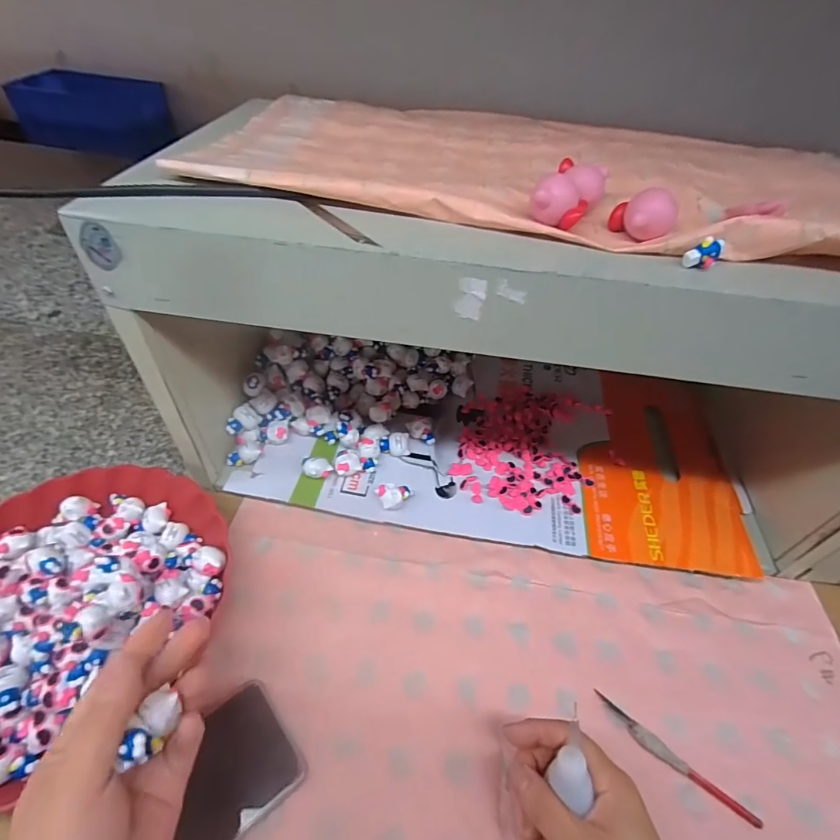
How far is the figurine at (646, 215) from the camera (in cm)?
27.0
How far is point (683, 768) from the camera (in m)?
0.330
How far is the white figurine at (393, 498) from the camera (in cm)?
45.0
